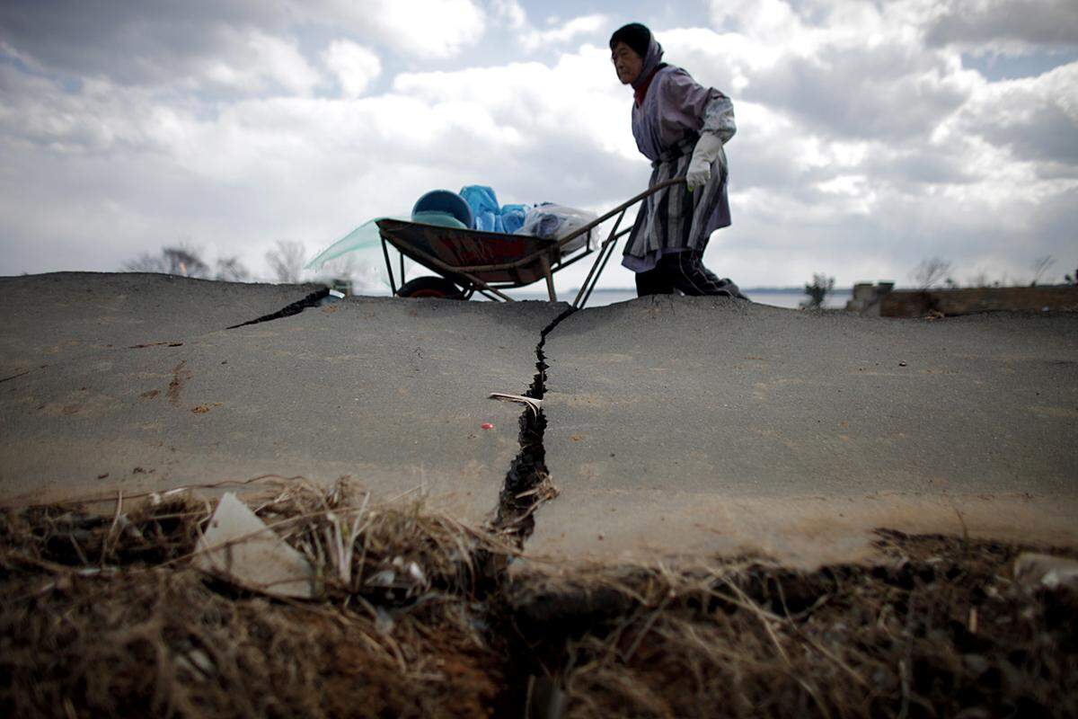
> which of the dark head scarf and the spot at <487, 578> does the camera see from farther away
dark head scarf
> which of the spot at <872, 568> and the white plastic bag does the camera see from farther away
white plastic bag
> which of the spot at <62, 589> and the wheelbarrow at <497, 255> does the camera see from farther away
wheelbarrow at <497, 255>
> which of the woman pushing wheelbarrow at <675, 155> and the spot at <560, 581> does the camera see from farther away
woman pushing wheelbarrow at <675, 155>
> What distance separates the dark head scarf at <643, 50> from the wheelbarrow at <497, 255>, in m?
1.19
